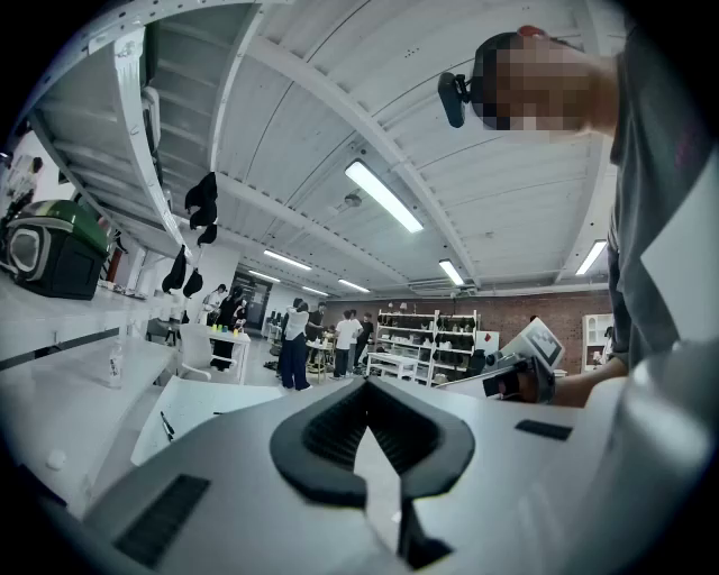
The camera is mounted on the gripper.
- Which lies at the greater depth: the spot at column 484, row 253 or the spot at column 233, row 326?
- The spot at column 484, row 253
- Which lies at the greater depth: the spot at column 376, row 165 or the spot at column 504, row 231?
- The spot at column 504, row 231
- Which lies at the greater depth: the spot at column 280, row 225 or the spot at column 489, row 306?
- The spot at column 489, row 306
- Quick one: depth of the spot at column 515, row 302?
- Around 11.3 feet
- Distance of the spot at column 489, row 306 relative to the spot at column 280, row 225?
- Around 17.5 feet
